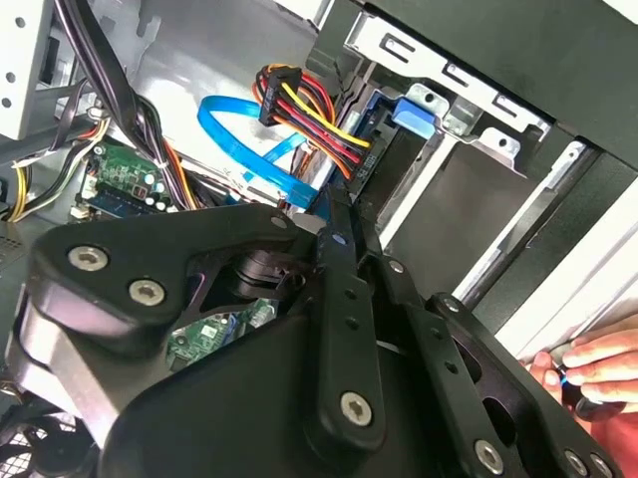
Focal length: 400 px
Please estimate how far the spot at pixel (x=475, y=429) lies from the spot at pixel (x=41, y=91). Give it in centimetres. 26
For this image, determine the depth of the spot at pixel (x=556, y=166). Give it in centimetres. 15
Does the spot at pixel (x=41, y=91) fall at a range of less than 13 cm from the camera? No
